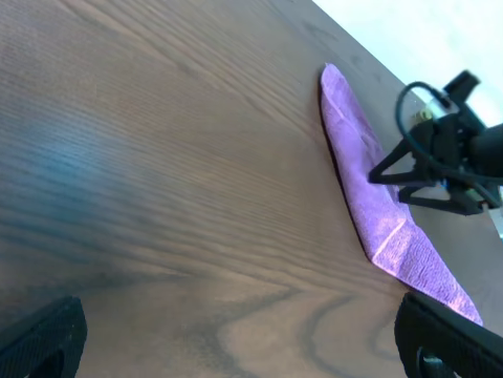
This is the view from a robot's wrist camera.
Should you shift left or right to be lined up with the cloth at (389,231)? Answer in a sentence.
For alignment with the cloth at (389,231), the direction of travel is right.
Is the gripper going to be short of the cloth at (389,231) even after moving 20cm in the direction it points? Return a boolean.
true
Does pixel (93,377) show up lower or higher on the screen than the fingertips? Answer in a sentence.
Pixel (93,377) is lower in the frame.
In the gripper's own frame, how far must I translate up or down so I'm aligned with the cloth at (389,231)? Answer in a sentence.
In gripper coordinates, the vertical correction needed to align with the cloth at (389,231) is 14.2cm down.
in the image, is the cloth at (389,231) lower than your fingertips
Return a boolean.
False.
